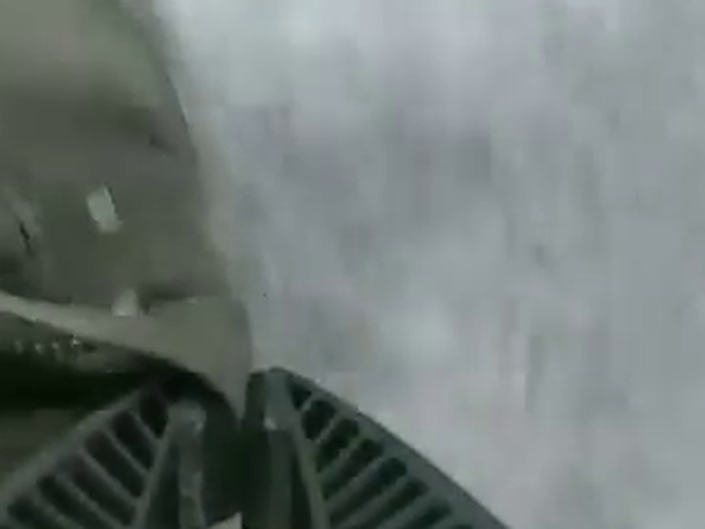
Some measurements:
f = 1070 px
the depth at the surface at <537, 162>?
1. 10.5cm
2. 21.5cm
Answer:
2.
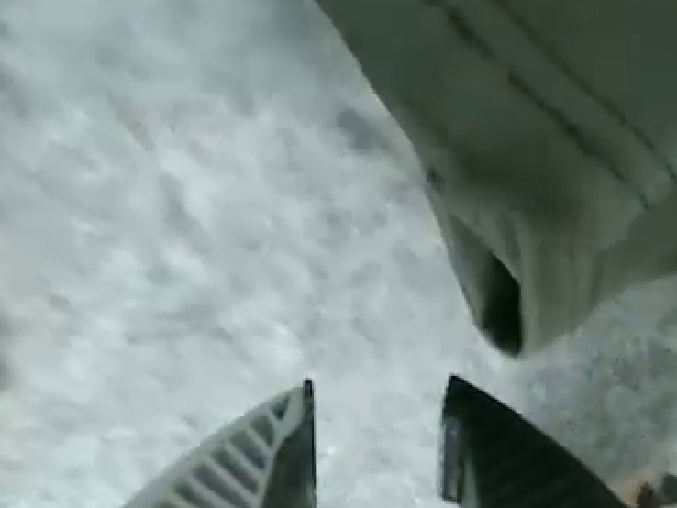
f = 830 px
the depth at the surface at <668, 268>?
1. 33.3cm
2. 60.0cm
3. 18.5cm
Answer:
3.
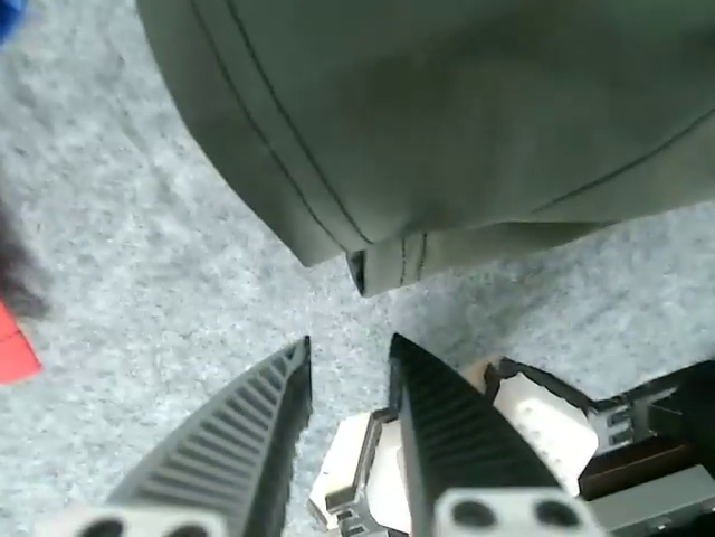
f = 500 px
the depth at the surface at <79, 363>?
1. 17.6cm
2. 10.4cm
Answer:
1.
